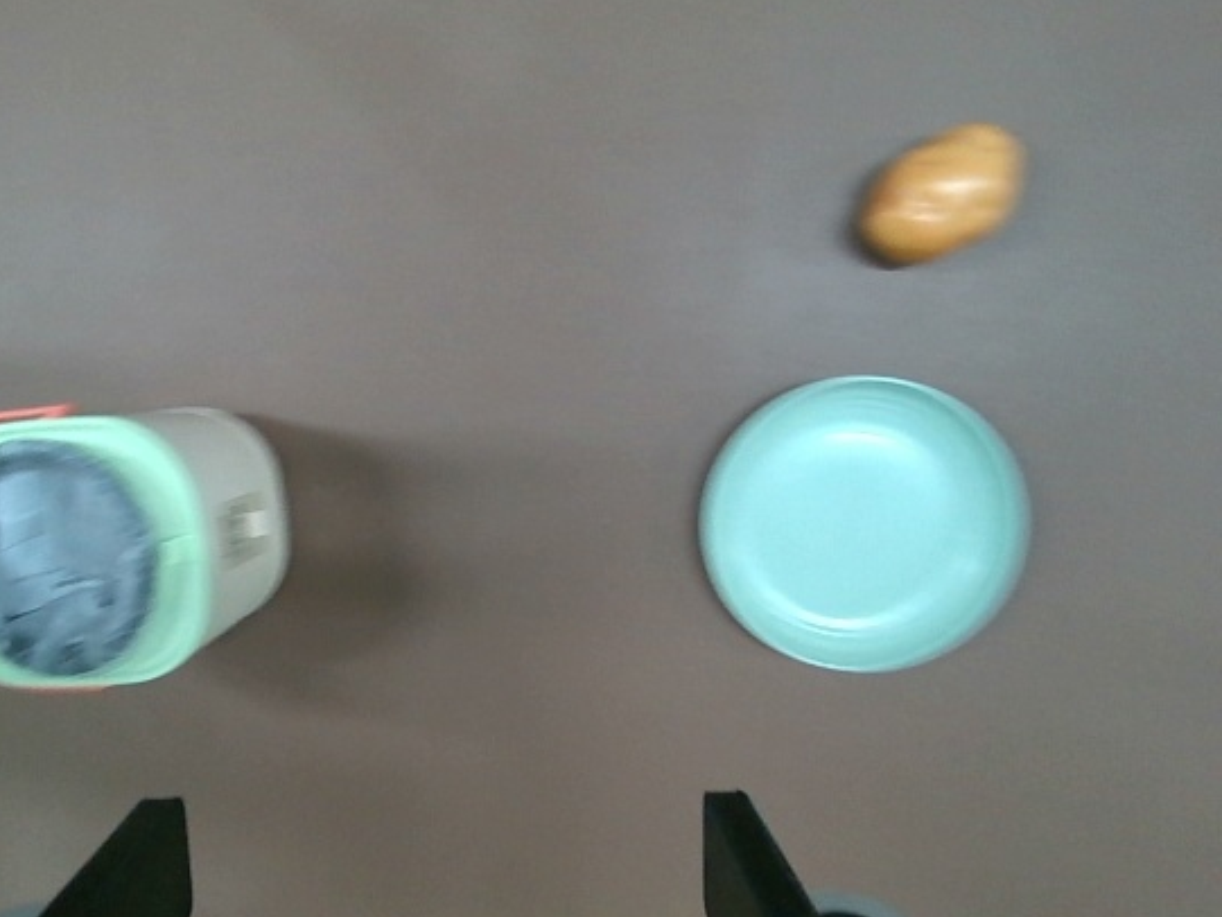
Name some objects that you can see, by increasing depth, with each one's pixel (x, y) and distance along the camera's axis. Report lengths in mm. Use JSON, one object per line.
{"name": "brown potato", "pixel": [958, 186], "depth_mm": 508}
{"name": "turquoise plate", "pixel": [868, 525], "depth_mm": 583}

